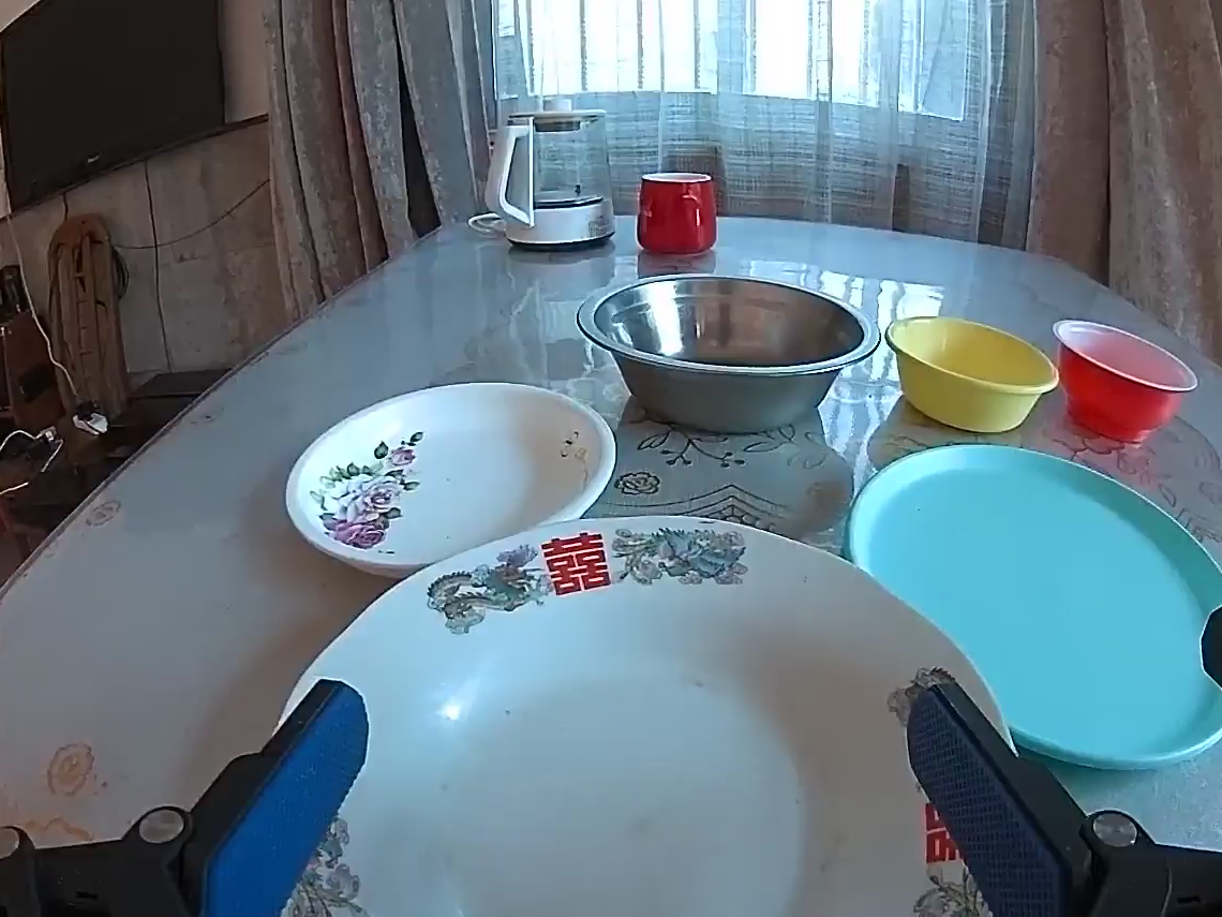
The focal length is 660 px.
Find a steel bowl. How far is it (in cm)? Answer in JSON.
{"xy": [775, 369], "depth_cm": 30.6}
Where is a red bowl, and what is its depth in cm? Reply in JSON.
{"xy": [1126, 384], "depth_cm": 32.5}
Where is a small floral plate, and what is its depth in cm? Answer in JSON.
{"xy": [429, 475], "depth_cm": 31.6}
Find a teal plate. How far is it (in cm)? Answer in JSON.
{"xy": [1072, 592], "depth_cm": 24.1}
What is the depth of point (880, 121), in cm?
102.2
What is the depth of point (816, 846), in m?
0.154
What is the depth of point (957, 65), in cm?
93.7
